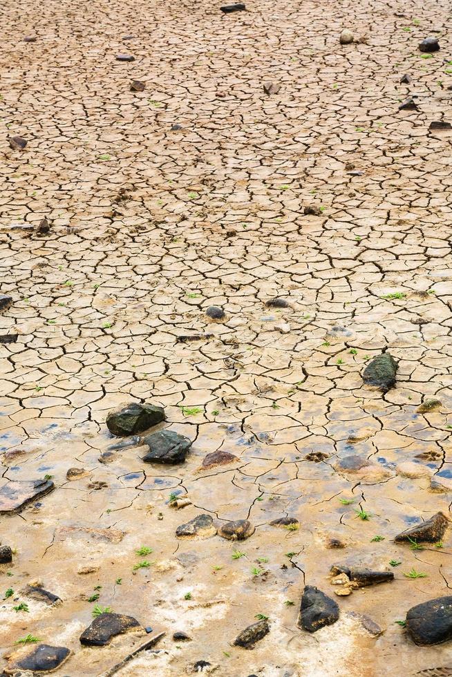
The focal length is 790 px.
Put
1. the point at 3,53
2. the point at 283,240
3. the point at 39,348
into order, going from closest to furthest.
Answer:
the point at 39,348 → the point at 283,240 → the point at 3,53

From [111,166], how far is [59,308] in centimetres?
266

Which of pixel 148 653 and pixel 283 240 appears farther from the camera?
pixel 283 240

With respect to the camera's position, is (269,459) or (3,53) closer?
(269,459)

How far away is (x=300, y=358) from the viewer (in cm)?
473

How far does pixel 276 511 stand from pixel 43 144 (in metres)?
6.11

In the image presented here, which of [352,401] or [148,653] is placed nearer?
[148,653]

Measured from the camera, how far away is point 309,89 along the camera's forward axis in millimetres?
9133

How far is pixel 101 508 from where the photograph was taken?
3553mm

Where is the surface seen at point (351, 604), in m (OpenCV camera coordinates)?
(0.44, 0.93, 2.78)

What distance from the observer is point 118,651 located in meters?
2.65

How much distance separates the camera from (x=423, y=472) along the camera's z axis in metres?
3.54

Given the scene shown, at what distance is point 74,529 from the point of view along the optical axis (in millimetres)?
3404

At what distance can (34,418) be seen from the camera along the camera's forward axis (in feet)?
14.3

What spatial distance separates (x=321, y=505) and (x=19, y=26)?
11.0 meters

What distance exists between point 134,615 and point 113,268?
3.62m

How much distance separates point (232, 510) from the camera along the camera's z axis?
11.3 ft

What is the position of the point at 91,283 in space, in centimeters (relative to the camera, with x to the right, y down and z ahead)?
(-100, -41, 589)

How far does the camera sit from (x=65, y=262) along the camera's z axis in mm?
6219

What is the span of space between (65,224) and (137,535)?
404 cm

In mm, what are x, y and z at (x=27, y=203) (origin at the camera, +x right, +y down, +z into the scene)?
(-1803, -1226, 7203)

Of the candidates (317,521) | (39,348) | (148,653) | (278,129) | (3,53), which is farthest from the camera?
(3,53)

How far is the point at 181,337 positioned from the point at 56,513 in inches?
70.8
